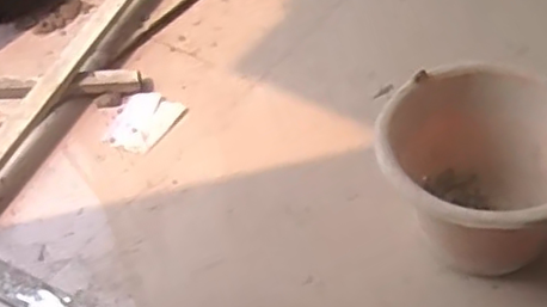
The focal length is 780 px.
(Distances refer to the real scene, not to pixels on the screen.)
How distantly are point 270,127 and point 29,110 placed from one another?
1.107 feet

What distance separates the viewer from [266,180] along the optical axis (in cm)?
104.0

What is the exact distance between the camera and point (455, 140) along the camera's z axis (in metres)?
0.950

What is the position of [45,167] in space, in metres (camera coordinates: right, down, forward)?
(-0.312, 0.019, 1.074)

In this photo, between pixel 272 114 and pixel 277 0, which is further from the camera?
pixel 277 0

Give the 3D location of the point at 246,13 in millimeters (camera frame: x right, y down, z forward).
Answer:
(-45, -235, 1294)

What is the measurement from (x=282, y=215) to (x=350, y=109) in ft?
0.738

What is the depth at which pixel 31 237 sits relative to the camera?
0.997 metres

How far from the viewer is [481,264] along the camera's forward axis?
881 mm

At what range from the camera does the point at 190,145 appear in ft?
3.586

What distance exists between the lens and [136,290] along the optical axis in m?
0.937

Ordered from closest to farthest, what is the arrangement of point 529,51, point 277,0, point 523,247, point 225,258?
point 523,247
point 225,258
point 529,51
point 277,0

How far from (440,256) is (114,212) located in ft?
1.374

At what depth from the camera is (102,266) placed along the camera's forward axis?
959 millimetres

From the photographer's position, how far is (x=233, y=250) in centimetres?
96.3

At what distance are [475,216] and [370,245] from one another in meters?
0.198

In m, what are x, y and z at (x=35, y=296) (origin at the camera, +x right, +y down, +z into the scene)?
(-0.188, 0.112, 0.624)

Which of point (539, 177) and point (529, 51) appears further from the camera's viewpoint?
point (529, 51)

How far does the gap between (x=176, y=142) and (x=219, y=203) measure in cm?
13.1

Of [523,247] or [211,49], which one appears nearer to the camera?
[523,247]

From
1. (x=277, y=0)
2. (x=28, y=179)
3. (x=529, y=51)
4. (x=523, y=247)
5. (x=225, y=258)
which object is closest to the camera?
(x=523, y=247)

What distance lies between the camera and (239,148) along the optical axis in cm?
108.8

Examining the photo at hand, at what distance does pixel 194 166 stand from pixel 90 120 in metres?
0.182
